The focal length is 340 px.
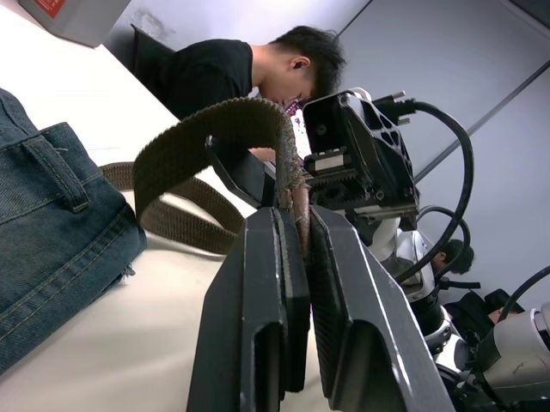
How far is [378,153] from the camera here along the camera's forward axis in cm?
18.1

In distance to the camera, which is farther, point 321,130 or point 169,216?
point 169,216

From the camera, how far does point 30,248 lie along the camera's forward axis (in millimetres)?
178

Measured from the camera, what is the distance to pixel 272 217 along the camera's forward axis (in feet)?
0.263

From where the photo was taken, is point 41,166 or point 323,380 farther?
point 41,166

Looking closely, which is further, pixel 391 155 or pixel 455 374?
pixel 455 374

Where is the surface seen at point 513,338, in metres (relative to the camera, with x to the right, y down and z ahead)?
(0.212, 0.116, 0.290)

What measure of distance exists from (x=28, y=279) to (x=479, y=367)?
0.362 metres

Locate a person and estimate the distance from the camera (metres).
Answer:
[249,74], 0.894 metres

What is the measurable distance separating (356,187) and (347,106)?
0.061 m

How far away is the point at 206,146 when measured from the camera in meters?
0.136

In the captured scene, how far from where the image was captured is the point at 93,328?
0.604 ft

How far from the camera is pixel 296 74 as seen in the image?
91.6 centimetres

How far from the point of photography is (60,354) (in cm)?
16.3

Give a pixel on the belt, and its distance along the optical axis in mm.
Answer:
(215, 129), 141 mm

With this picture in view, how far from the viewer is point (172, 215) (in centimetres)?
28.2

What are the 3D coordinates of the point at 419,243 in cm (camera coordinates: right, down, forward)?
(14.2, 3.6, 32.4)

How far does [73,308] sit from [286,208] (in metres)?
0.152

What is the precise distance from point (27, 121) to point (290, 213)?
26.5 cm
